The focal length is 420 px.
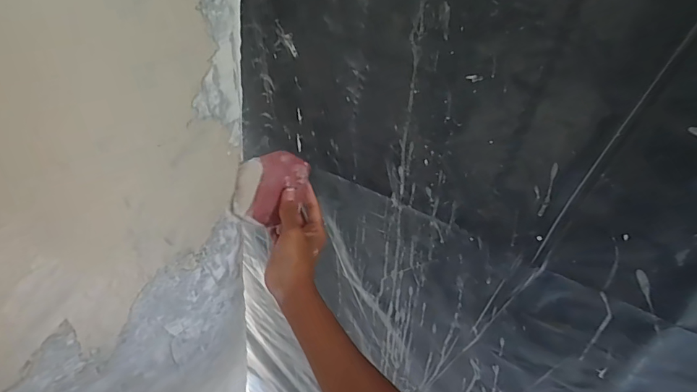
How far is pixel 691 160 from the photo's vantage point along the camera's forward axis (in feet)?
1.065

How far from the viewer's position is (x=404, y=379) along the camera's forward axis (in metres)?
0.793

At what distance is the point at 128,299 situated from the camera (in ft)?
1.387

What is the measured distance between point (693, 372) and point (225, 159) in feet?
1.734

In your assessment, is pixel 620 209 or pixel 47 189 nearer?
pixel 47 189

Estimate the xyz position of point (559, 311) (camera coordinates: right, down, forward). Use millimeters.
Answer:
(241, 132, 484)

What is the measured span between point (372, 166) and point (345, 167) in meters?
0.044

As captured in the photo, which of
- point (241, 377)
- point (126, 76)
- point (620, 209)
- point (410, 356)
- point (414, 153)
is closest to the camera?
point (126, 76)

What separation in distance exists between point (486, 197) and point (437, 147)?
0.248ft

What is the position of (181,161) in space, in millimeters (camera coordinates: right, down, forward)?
(-164, -34, 417)

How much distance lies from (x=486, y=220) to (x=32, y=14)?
0.430m

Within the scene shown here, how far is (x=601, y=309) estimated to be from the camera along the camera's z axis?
44.7 centimetres

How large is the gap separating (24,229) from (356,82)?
0.329 m

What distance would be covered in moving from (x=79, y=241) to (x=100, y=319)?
0.091 metres

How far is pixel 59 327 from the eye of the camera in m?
0.368

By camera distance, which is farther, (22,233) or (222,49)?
(222,49)

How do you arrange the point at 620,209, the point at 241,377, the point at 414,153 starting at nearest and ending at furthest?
the point at 620,209, the point at 414,153, the point at 241,377

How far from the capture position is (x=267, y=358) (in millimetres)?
1164

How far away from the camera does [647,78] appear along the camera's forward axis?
1.017ft

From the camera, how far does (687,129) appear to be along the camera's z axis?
1.034 feet

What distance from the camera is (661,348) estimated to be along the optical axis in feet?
1.404

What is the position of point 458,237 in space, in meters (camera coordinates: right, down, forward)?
(0.132, 0.050, 0.507)
